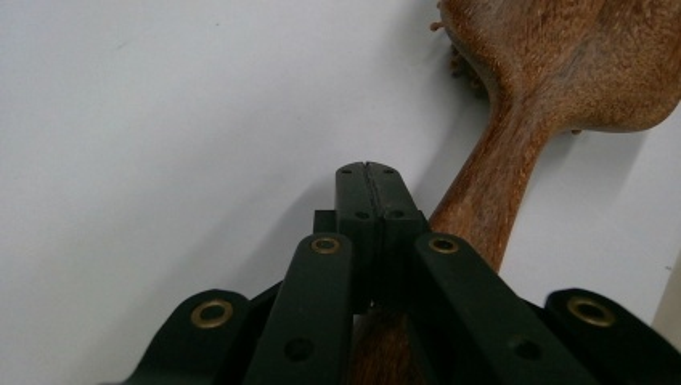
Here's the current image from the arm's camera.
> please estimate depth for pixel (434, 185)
12.2 centimeters
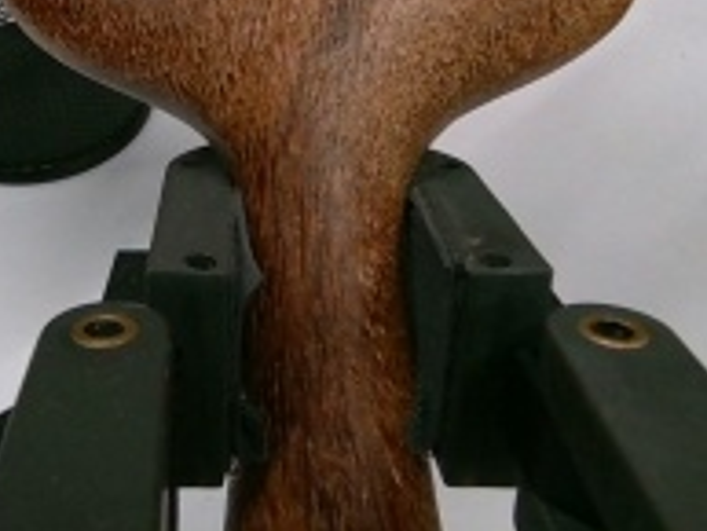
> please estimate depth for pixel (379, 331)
9.0 centimeters
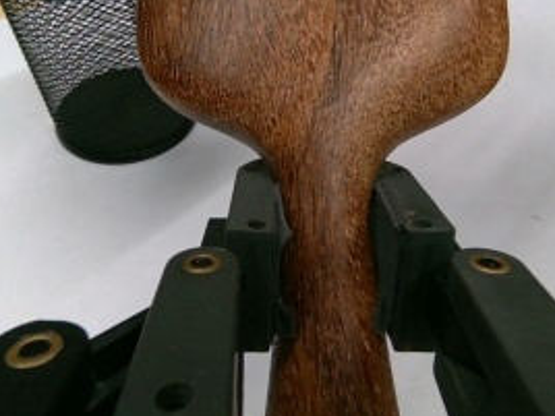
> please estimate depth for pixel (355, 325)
8.4 centimeters
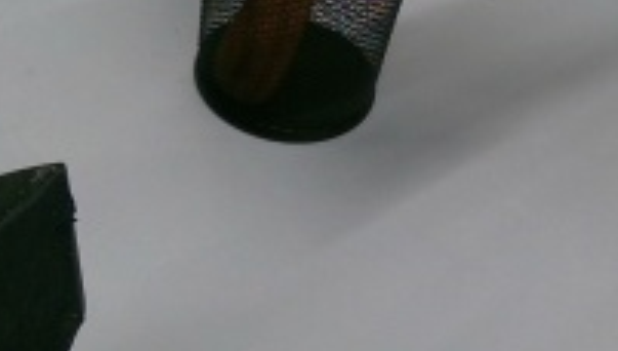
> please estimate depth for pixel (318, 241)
25.3 centimeters
